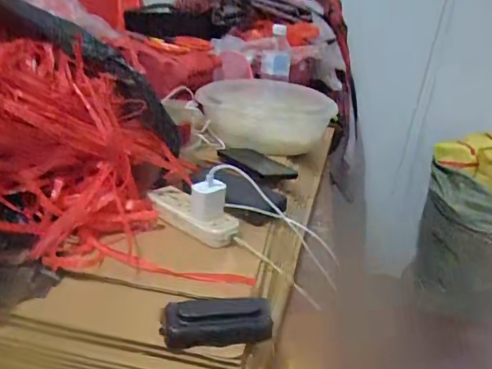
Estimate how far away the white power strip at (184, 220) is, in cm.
62.5
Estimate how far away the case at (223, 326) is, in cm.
45.7
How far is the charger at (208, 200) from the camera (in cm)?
60.0
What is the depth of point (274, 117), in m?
0.947
